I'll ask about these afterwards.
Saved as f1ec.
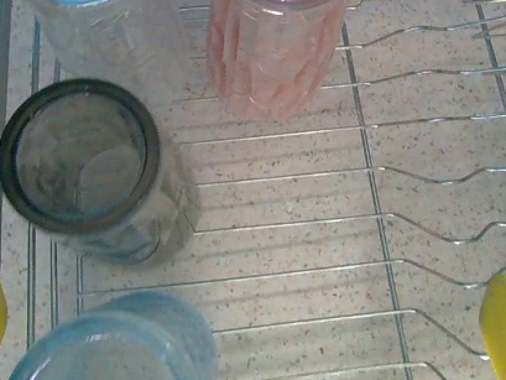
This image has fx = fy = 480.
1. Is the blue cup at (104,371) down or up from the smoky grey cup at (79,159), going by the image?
down
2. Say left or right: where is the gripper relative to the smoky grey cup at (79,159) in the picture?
right
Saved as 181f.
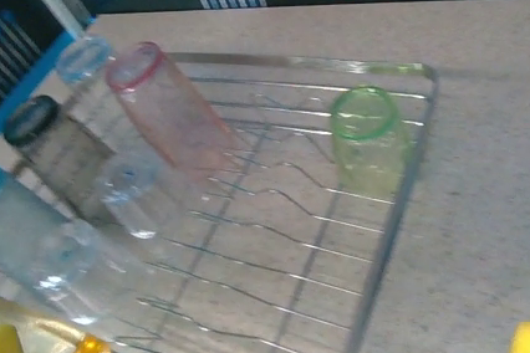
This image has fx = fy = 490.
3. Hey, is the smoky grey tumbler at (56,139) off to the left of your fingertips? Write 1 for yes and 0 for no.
1
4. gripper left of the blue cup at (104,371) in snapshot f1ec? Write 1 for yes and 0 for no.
0
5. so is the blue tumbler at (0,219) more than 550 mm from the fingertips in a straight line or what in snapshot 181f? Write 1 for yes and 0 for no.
0
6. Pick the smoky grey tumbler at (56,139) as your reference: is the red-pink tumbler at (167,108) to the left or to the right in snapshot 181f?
right
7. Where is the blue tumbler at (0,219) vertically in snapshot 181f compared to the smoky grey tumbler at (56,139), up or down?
down
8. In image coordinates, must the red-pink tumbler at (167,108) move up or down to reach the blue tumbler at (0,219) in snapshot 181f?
down
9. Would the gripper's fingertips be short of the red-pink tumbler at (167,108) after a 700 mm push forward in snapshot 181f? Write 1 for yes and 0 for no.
0
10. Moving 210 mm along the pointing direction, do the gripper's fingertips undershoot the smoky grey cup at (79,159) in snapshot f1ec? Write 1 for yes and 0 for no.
0
